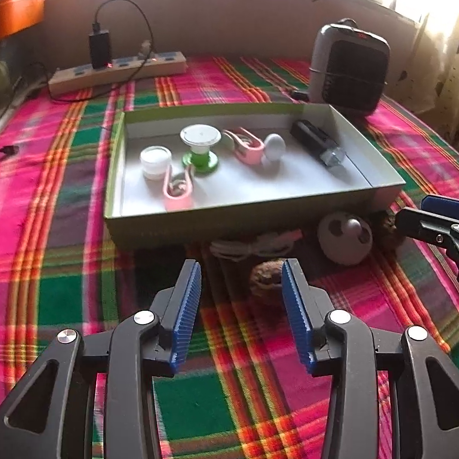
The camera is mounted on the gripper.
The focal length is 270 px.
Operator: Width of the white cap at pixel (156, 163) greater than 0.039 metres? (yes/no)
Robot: No
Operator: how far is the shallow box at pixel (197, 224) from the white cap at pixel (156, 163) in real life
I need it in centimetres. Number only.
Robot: 7.9
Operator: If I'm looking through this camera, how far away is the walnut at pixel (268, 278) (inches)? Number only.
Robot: 5.7
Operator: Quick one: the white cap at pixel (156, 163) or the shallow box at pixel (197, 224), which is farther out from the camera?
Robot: white cap
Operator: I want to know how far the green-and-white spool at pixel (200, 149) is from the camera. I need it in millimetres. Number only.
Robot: 221
